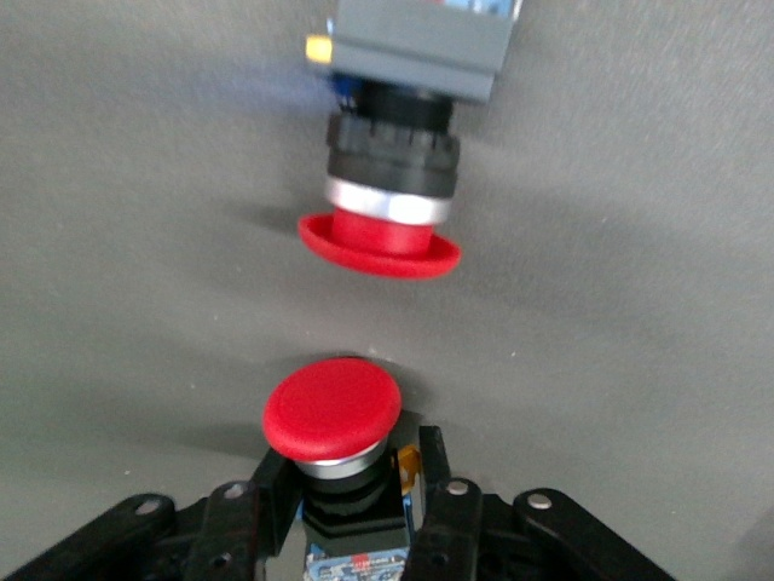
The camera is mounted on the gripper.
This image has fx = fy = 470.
- What would you say the width of the red-capped button is, in m? Round it.
- Probably around 0.04m.
